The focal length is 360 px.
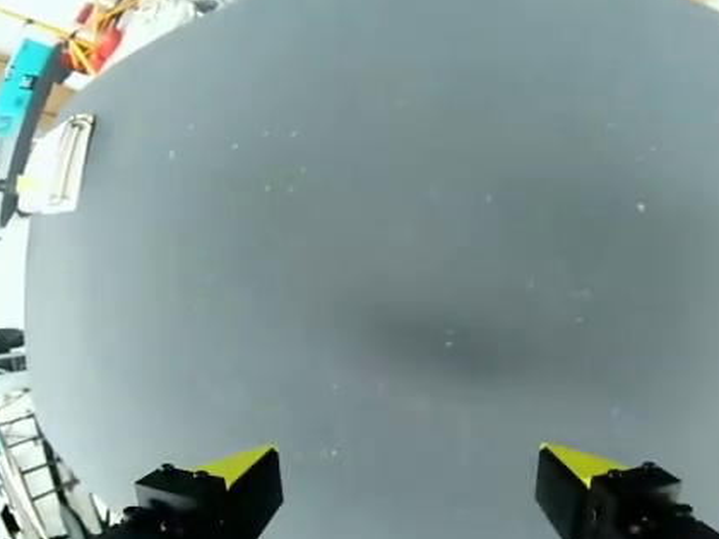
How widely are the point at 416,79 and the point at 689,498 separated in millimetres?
352

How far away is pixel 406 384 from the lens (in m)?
0.215

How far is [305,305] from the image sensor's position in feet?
0.804

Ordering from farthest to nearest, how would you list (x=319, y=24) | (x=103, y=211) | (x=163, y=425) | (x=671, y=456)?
(x=103, y=211)
(x=163, y=425)
(x=319, y=24)
(x=671, y=456)

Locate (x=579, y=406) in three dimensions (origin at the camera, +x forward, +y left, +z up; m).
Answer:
(0.173, -0.128, -0.078)

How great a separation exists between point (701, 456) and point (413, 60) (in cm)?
34.0

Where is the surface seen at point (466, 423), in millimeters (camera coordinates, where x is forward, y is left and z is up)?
(198, -64, -93)

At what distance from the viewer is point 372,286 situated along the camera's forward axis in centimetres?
22.8

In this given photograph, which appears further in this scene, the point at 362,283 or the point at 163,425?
the point at 163,425

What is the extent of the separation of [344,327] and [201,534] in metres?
0.177

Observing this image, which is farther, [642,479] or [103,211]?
[103,211]

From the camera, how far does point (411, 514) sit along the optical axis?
0.674 feet

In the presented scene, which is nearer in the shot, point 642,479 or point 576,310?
point 642,479

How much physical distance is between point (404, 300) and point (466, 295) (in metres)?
0.038

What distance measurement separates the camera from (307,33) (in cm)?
26.9

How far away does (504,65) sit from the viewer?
0.672 ft

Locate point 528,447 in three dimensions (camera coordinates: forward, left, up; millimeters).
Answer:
(182, -100, -106)

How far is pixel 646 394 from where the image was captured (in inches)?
6.15

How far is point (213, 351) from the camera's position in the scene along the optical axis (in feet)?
0.910

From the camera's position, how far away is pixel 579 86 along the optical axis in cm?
18.5

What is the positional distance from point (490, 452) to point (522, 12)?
311 millimetres

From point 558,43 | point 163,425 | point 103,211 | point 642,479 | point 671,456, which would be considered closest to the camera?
point 642,479

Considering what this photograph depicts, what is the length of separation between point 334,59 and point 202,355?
262mm
